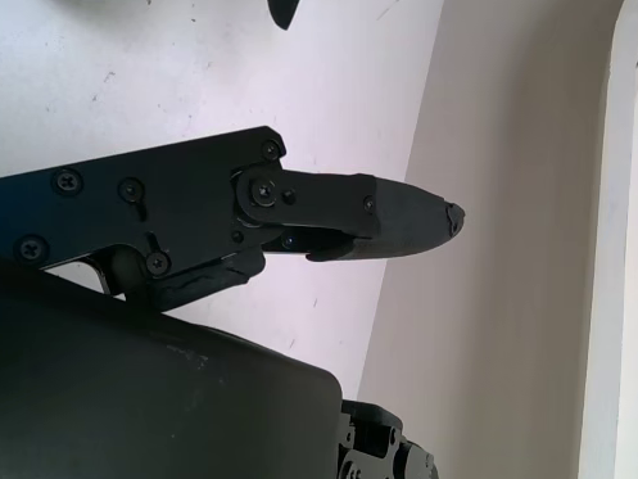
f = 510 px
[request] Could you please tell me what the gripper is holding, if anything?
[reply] Nothing that can be seen.
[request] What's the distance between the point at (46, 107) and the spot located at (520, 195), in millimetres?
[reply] 626
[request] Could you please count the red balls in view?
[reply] There are no red balls in view.
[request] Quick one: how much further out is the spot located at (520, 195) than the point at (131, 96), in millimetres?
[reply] 461
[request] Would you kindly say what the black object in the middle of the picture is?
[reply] It is a jointed black robotic finger with screws along it.
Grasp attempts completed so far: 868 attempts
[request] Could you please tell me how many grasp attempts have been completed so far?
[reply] So far, 868 grasp attempts have been completed.
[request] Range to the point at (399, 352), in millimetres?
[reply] 677
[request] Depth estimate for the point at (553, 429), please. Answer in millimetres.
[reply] 599
